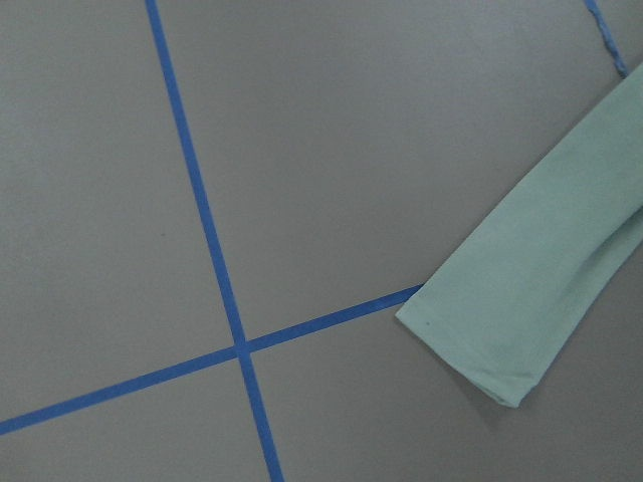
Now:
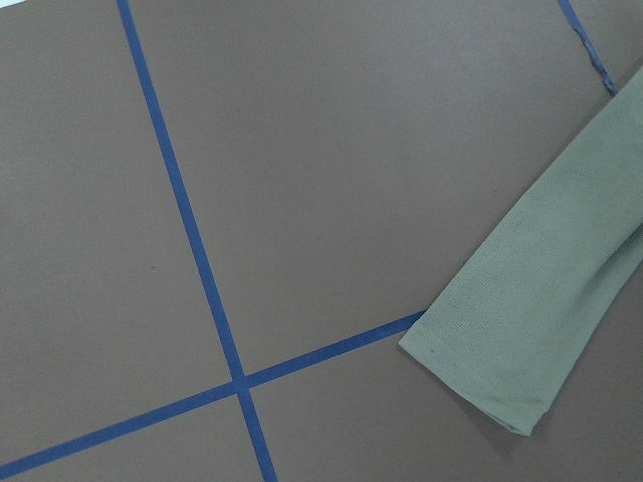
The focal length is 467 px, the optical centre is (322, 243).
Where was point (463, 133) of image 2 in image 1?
[469, 111]
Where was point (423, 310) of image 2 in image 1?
[421, 284]
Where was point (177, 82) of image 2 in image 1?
[188, 54]
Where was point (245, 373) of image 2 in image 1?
[247, 338]
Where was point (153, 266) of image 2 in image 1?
[162, 233]
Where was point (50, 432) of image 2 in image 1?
[63, 385]
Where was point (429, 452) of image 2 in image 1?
[420, 419]
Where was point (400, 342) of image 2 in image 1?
[397, 314]
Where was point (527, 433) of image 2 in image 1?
[516, 405]
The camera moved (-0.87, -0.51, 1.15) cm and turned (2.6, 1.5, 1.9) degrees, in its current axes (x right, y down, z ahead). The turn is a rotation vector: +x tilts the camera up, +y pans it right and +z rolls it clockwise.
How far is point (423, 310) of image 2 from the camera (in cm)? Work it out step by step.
In image 1: (421, 284)
Lens distortion: small
With the camera's turn undone = (421, 284) rotated by (-2.6, -1.5, -1.9) degrees = (410, 302)
Disparity in x = 410 - 423 = -13 px
Pixels from centre = 410 - 322 = 88 px
Depth = (focal length · move right - pixels from centre · move ahead) / disparity = (467 · (-0.87) - 88 · 1.15) / (-13) = (-406.29 - 101.2) / (-13) = -507.49 / (-13) = 39.0 cm
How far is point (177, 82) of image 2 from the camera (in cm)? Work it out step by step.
In image 1: (188, 54)
Lens distortion: small
With the camera's turn undone = (188, 54) rotated by (-2.6, -1.5, -1.9) degrees = (171, 82)
Disparity in x = 171 - 177 = -6 px, too small to triangulate
Estimated depth ≈ 41.8 cm
